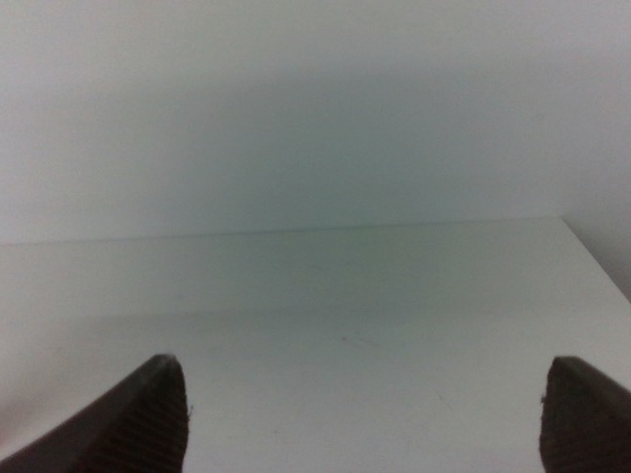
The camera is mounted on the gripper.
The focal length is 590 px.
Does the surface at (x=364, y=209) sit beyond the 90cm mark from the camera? No
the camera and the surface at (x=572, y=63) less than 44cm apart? No
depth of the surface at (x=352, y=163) About 64.0cm
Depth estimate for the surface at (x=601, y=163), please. About 62.7cm
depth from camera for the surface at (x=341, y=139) About 62.9cm
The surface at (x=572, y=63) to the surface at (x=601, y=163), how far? About 11.3cm
